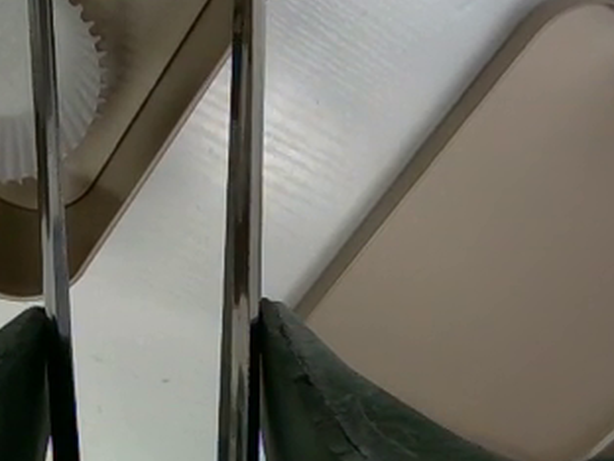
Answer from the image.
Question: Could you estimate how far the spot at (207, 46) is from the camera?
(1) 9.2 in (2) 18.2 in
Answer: 1

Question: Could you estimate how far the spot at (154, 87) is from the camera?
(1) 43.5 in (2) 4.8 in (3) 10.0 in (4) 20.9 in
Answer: 3

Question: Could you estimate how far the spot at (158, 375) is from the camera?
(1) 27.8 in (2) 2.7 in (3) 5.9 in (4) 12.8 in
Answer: 4

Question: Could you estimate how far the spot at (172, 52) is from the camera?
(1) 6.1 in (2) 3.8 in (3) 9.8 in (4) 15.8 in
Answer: 3

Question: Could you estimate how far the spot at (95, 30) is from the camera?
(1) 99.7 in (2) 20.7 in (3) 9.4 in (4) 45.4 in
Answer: 3

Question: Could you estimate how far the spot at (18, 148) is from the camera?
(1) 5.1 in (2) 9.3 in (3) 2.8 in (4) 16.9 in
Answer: 2

